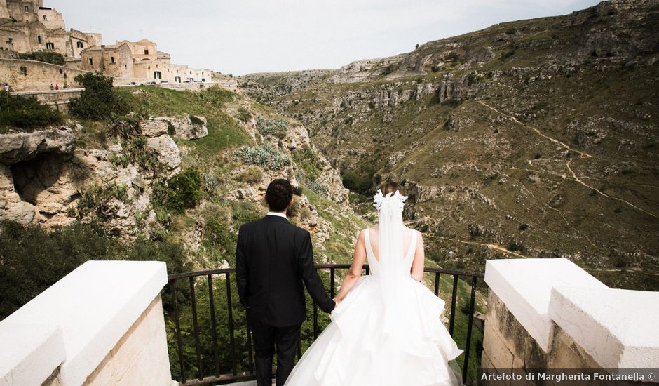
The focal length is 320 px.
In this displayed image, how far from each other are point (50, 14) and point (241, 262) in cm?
6479

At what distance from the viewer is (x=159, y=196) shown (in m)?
16.5

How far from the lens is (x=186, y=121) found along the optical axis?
21.8 m

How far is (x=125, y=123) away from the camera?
17062mm

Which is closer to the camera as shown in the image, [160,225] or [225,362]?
[225,362]

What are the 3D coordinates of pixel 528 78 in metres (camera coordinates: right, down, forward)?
(37.33, -21.53, 60.88)

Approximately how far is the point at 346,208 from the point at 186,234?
2094 centimetres

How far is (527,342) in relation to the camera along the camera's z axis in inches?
106

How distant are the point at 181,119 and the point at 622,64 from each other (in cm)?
6720

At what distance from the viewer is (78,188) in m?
13.1

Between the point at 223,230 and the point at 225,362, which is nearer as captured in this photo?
the point at 225,362

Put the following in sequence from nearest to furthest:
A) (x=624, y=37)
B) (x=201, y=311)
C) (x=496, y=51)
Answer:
1. (x=201, y=311)
2. (x=624, y=37)
3. (x=496, y=51)

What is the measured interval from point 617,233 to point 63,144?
156ft

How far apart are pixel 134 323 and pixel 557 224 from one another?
45333mm

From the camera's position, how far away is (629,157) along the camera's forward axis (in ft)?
136

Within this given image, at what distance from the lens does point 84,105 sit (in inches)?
636

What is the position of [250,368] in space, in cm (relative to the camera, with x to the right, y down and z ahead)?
(-93, 207, 382)

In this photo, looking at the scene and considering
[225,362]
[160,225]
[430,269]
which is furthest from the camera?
[160,225]

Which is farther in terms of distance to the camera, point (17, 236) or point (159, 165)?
point (159, 165)

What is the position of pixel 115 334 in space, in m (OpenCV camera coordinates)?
(-1.52, 1.00, 2.29)

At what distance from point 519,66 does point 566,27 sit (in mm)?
16549

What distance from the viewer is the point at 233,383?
12.4 ft

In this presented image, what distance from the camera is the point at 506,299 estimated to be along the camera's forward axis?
9.54 ft
